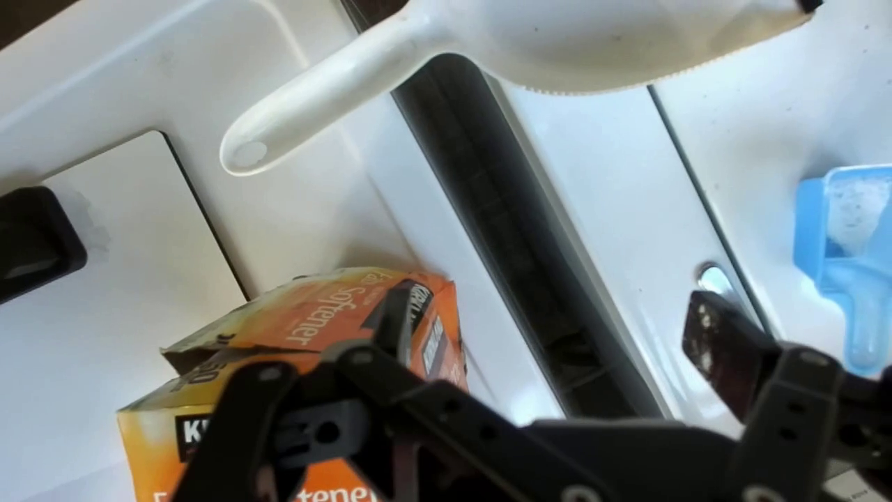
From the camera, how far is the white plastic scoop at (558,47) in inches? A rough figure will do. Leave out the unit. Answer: 13
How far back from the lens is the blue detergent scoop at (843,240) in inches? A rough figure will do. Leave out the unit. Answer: 13
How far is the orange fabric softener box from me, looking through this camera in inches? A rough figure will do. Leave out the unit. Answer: 9
